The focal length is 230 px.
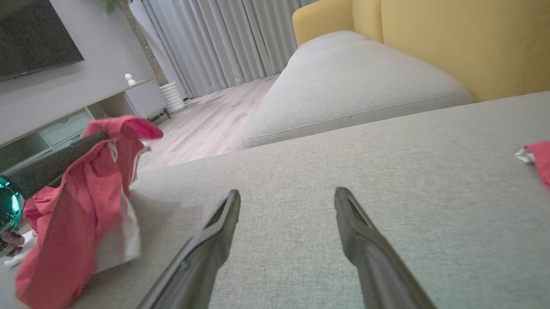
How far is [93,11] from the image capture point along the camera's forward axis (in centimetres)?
266.2

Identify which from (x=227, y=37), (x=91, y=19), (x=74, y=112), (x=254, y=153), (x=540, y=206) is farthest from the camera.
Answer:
(x=227, y=37)

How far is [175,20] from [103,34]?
1071mm

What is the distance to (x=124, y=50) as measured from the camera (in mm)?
2958

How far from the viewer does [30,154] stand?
171.6cm

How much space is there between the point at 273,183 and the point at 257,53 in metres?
3.616

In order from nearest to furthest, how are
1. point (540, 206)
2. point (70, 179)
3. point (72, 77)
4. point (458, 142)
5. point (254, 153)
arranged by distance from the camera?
point (540, 206), point (70, 179), point (458, 142), point (254, 153), point (72, 77)

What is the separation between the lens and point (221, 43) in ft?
11.670

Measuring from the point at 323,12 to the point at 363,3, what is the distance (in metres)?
0.805

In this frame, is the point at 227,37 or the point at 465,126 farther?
the point at 227,37

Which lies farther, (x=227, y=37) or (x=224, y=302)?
(x=227, y=37)

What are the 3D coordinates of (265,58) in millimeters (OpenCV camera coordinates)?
(-132, -1401, 3571)

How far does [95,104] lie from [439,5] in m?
2.869

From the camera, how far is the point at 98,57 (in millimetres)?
2600

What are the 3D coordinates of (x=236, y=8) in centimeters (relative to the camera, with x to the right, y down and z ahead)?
(-52.1, -196.5, 332.2)

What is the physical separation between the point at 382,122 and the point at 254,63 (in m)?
3.543

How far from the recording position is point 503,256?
0.415 ft

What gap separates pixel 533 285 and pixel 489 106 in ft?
0.919

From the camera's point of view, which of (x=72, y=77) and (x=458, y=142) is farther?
(x=72, y=77)

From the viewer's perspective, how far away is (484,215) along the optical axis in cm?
15.3

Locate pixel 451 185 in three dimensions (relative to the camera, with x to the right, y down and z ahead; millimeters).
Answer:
(148, 26, 186)

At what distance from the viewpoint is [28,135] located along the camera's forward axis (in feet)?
5.469

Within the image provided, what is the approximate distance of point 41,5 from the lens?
205.0cm
